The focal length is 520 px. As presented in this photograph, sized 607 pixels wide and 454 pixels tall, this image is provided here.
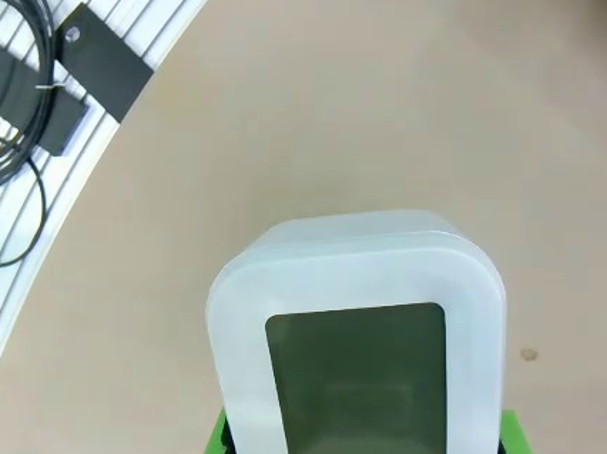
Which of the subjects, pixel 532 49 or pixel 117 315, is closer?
pixel 532 49

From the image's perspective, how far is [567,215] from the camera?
30.5cm

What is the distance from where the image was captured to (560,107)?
29.5 centimetres

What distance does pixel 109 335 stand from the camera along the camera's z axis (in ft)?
1.100

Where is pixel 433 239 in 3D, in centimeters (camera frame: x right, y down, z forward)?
(2.6, 0.2, 10.1)

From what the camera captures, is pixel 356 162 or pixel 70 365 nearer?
pixel 356 162

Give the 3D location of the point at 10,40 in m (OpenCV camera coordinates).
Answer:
(-0.277, -0.184, 0.420)

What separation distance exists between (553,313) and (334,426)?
0.863 ft

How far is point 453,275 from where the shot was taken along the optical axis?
0.099 m

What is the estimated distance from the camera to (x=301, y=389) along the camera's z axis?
0.351ft

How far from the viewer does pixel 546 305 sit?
1.034 ft

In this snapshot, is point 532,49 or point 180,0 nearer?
point 532,49

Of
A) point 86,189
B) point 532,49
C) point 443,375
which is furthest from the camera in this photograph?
point 86,189

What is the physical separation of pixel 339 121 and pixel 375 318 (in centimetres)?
22.0

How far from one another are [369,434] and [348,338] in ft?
0.078

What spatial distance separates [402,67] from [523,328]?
0.606ft

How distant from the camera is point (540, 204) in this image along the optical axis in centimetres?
30.6

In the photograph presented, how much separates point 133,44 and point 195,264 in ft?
0.729

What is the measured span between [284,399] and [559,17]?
299 millimetres

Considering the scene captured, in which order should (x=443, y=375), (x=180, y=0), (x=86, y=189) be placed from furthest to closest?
(x=180, y=0), (x=86, y=189), (x=443, y=375)

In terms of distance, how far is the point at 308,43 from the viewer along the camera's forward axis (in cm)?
30.0

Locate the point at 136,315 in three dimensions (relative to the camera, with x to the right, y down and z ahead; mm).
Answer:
(-112, 57, 332)

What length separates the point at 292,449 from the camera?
0.361 ft
